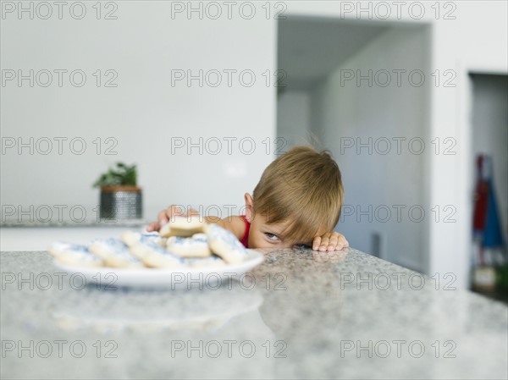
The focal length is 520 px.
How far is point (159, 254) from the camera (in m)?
0.54
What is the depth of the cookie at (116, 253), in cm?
54.4
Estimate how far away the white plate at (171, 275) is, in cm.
53.1
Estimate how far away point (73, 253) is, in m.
0.55
